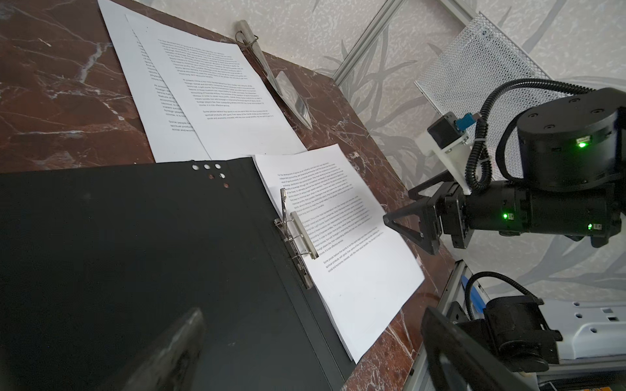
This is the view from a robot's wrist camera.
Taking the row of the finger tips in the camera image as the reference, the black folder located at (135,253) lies above it.
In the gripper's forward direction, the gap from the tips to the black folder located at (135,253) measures 9.7 cm.
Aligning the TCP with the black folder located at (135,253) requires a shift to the left.
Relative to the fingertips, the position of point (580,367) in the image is lower.
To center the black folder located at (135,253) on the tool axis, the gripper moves 15.9 cm left and 4.7 cm down.
